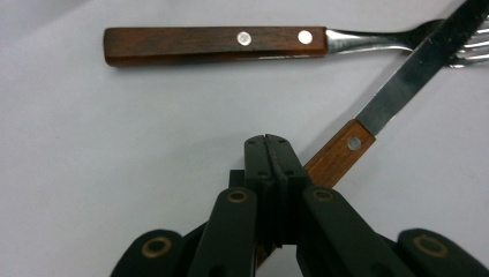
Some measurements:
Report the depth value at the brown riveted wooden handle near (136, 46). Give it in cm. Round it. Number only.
11
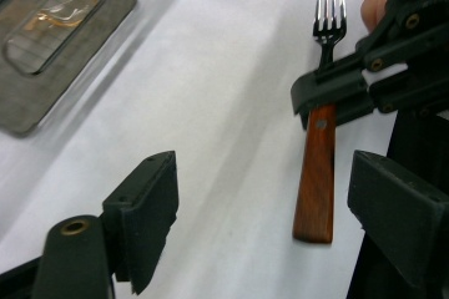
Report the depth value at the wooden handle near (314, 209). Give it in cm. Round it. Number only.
12
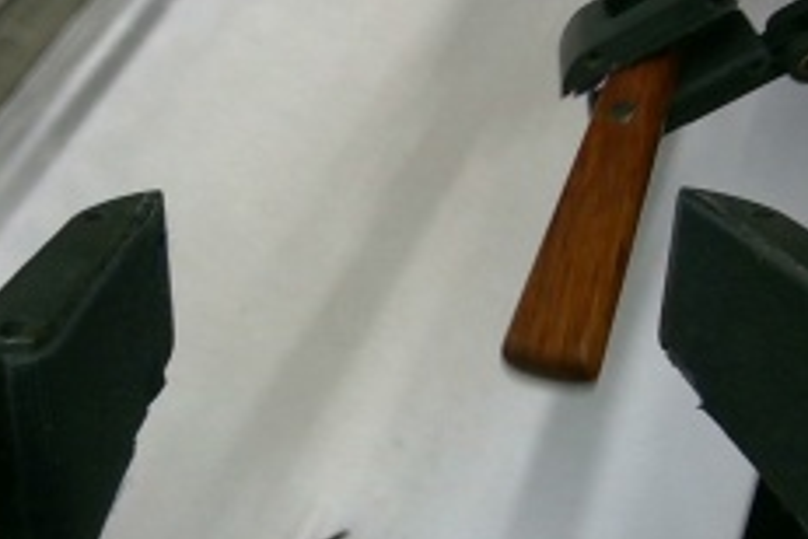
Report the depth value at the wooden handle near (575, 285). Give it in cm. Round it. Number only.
14
